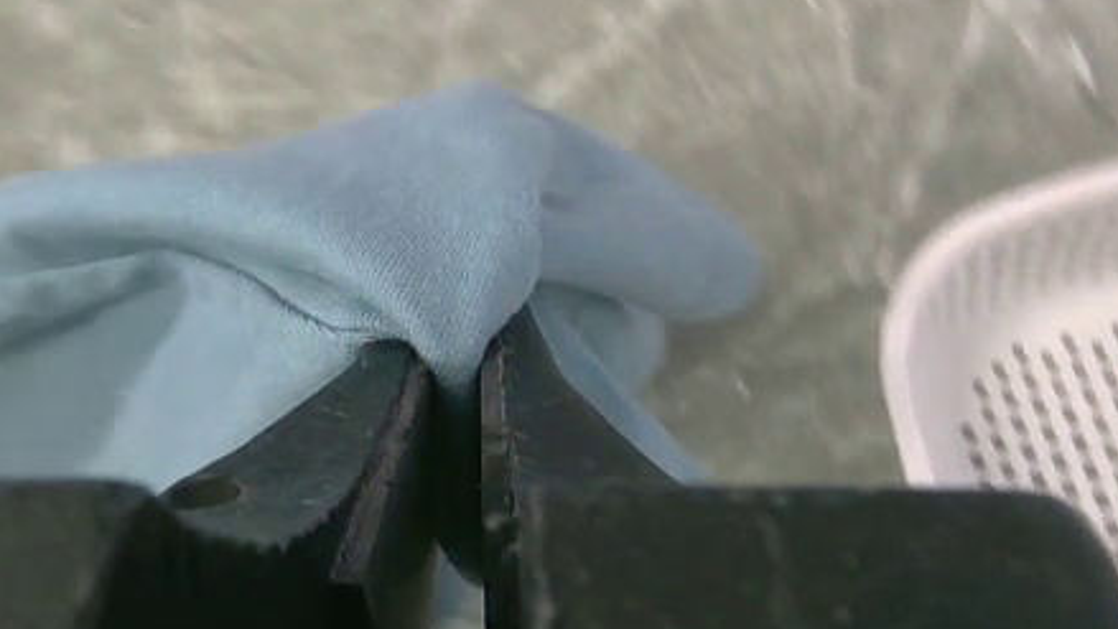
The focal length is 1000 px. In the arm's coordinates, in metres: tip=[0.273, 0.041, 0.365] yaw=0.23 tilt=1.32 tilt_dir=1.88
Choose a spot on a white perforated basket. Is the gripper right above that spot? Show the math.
White perforated basket: at (1088, 337)
Going straight down, the gripper lands at: (466, 310)
Gap right in the picture ≈ 0.169 m
Gap up in the picture ≈ 0.081 m, ignoring height (the point only appears below the landing spot because of the viewpoint)
Picture right, in the arm's axes = (cos(yaw), sin(yaw)) = (cos(0.23), sin(0.23)) = (0.974, 0.228)
Picture up, in the arm's axes = (-sin(yaw), cos(yaw)) = (-0.228, 0.974)
Move = gap right · picture right + gap up · picture up = 0.169 · (0.974, 0.228) + 0.081 · (-0.228, 0.974) = (0.146, 0.117) m
Goal = tip + move = (0.273, 0.041) + (0.146, 0.117) = (0.419, 0.158) m
Distance to move = √(0.146² + 0.117²) = 0.187 m
Lined up (within 0.02 m)? 0.187 ≥ 0.02, so no
